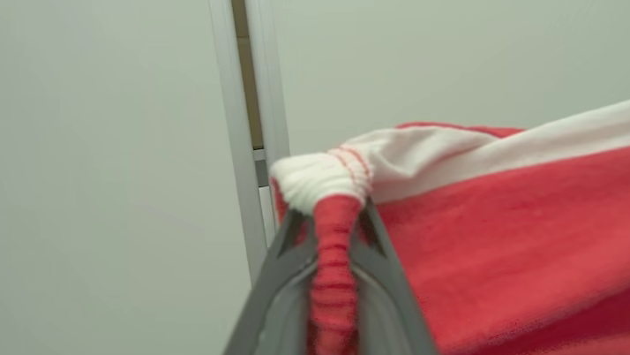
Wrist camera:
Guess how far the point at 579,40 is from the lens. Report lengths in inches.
Roughly 32.8 in.
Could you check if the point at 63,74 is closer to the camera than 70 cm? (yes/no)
yes
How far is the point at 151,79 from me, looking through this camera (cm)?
Looks like 57.1 cm.
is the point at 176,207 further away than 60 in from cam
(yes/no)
no
